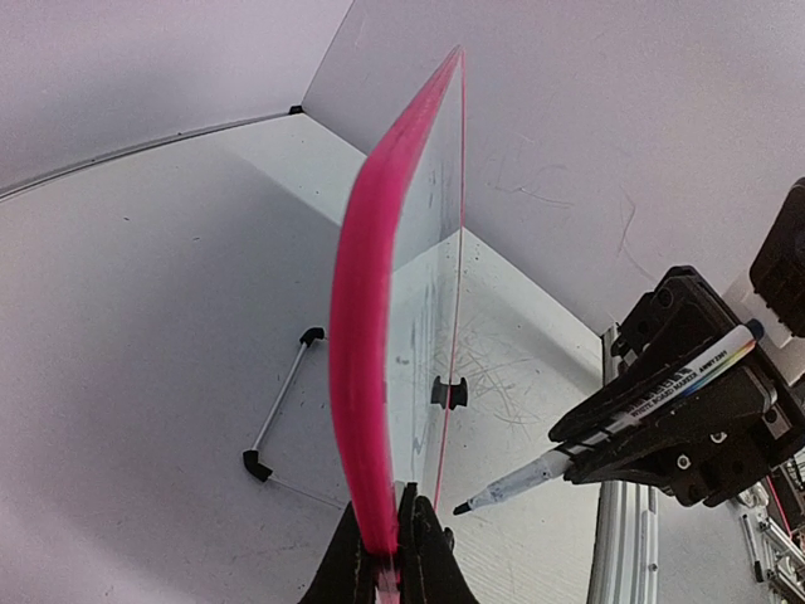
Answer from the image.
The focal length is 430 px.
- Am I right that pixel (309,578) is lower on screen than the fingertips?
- Yes.
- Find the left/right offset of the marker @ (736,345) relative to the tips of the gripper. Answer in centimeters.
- Right by 12 cm.
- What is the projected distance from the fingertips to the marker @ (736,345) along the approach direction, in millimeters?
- 38 mm.
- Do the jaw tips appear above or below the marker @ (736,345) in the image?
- Below.
